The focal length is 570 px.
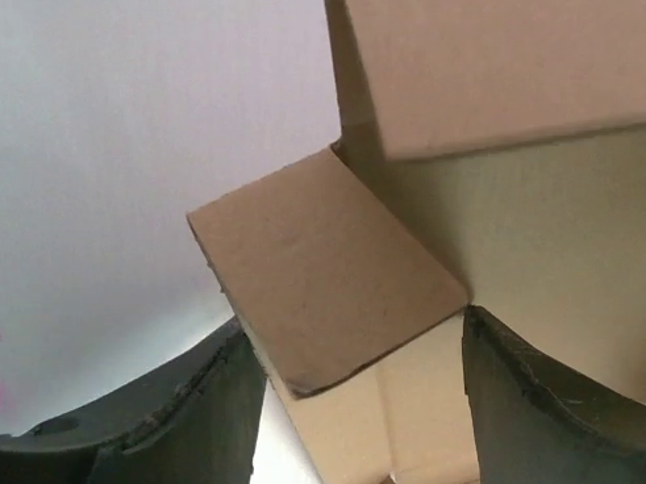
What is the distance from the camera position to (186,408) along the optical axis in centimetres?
8.5

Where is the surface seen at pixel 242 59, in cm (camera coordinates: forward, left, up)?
(14.4, 2.0, 4.5)

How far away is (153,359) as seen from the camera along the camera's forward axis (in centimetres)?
13.9

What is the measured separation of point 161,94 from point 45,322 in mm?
53

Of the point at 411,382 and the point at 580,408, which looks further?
the point at 411,382

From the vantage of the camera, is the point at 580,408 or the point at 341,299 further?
the point at 341,299

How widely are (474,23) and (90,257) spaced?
0.087 m

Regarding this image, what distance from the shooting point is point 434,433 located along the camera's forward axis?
20.3cm

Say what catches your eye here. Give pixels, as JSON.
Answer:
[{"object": "larger panel", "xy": [625, 54]}]

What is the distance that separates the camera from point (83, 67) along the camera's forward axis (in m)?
0.111

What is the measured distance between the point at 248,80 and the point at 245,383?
7.5 centimetres

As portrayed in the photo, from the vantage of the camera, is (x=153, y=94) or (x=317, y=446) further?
(x=317, y=446)

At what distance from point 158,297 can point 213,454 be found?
0.049 metres

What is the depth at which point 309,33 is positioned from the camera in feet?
0.533

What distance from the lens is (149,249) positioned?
0.132m

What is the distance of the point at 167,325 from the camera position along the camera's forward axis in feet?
0.462

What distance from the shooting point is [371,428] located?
188 millimetres

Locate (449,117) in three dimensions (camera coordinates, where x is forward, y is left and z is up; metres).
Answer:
(0.079, -0.018, 0.017)
